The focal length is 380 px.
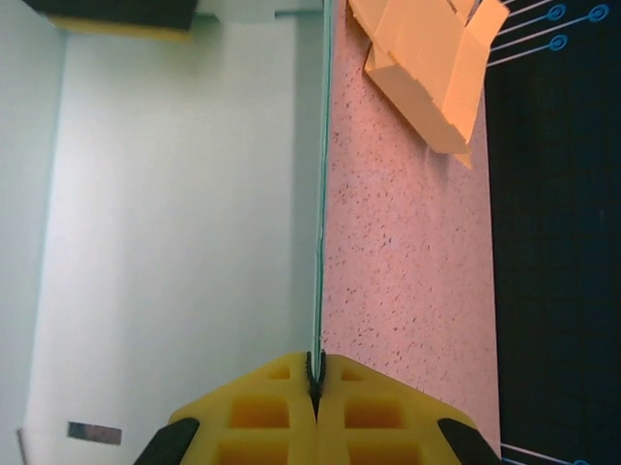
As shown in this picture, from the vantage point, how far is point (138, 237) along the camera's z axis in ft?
0.498

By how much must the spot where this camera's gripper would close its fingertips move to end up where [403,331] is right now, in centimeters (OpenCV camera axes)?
(7.5, 4.5, 22.5)

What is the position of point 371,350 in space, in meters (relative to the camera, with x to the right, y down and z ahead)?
(0.044, 0.085, 0.282)

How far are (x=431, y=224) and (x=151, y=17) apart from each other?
31.8 centimetres

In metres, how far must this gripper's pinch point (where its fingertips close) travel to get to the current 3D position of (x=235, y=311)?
0.062

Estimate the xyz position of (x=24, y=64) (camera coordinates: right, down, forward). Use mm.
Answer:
(-101, -61, 133)

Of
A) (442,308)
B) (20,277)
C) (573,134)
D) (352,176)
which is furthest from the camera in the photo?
(573,134)

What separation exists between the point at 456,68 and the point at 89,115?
0.357 m

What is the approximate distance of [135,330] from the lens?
0.492 ft

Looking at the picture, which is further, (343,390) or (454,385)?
(454,385)

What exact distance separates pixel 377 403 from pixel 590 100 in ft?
1.667

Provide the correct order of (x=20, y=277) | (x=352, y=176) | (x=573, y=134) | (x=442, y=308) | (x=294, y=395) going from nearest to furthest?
(x=294, y=395) < (x=20, y=277) < (x=352, y=176) < (x=442, y=308) < (x=573, y=134)

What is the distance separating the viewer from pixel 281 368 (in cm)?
8.2

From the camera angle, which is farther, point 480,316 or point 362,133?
point 480,316

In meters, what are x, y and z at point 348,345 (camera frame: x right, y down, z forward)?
(0.025, 0.075, 0.262)

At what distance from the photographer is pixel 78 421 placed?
14.0 cm

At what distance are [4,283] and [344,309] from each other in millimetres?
188

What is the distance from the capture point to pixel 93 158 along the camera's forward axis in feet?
0.481

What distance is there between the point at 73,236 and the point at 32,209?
0.052ft

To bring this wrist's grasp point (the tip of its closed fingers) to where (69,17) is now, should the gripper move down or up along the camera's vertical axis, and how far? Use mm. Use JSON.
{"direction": "up", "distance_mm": 88}

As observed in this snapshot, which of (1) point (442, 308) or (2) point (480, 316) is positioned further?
(2) point (480, 316)

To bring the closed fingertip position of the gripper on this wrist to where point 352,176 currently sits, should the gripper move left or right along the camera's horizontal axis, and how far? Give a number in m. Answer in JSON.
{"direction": "right", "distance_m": 0.028}

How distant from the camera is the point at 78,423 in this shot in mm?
140

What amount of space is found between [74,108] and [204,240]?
0.228 feet

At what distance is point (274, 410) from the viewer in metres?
0.071

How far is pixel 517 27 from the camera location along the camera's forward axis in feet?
1.568

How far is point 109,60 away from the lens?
5.78 inches
